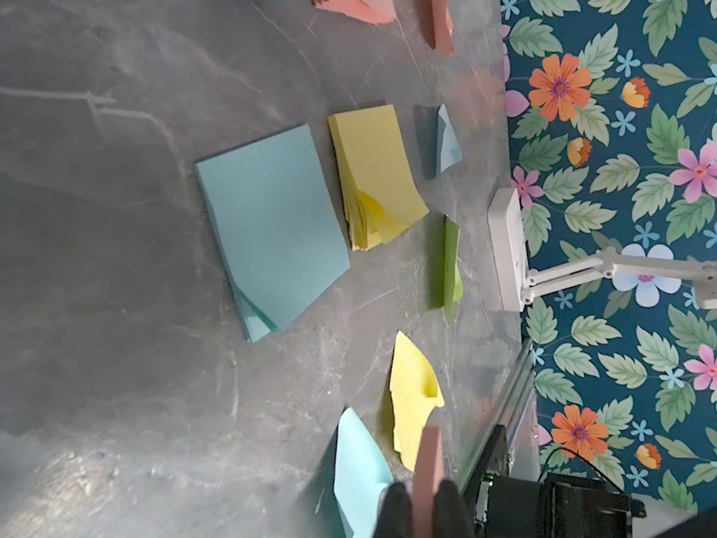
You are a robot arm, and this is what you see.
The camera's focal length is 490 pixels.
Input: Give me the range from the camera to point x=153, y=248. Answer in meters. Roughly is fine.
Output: Roughly 0.19 m from the viewpoint.
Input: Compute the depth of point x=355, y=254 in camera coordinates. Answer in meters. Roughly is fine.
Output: Somewhere near 0.31 m.
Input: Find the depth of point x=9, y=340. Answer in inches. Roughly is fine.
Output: That's 6 in.
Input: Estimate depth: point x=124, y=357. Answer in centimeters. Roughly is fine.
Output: Close to 18 cm.
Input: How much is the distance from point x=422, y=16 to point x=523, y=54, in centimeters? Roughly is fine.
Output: Just about 35 cm.
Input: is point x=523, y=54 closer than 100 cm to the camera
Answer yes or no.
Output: yes
